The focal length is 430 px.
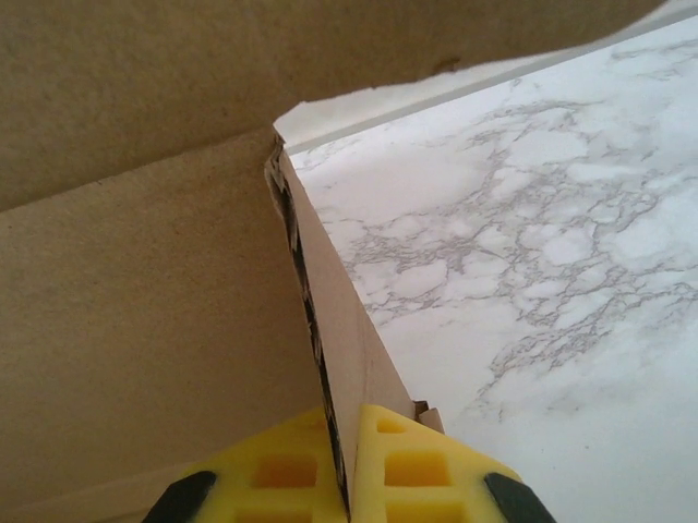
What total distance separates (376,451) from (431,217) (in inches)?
10.30

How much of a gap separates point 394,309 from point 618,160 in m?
0.194

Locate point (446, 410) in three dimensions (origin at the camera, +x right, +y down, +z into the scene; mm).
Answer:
(53, 78, 230)

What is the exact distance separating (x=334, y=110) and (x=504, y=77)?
0.543 ft

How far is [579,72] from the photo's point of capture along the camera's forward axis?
1.232 ft

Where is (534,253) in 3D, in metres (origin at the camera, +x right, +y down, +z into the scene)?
(0.120, -0.008, 0.275)

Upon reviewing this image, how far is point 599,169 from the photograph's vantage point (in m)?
0.303

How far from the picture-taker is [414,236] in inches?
12.22

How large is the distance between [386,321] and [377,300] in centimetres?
1.9

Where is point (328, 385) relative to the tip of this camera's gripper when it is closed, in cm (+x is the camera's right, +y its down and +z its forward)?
(-0.4, -1.6, -2.2)

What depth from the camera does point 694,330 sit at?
0.723ft

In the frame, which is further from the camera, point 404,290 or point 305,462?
point 404,290

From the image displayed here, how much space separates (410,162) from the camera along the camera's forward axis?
362mm

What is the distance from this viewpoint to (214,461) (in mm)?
68

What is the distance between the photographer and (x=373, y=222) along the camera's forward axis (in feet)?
1.084

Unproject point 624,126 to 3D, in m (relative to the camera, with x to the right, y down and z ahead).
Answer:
(0.208, -0.105, 0.322)

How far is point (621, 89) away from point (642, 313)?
0.214 meters

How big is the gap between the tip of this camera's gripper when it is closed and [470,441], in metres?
0.148

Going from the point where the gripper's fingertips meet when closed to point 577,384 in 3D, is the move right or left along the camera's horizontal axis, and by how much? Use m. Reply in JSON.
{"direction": "right", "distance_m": 0.117}

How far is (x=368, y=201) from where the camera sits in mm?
347

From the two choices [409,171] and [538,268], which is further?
[409,171]

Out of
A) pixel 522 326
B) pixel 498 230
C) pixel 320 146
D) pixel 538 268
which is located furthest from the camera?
pixel 320 146

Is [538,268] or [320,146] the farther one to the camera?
[320,146]

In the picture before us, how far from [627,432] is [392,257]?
0.167 m

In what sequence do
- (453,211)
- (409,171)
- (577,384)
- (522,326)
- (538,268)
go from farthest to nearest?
1. (409,171)
2. (453,211)
3. (538,268)
4. (522,326)
5. (577,384)

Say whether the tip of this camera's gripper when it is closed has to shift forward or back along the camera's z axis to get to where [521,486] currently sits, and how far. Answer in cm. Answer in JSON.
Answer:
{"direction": "back", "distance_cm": 3.2}

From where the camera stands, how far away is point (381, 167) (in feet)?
1.209
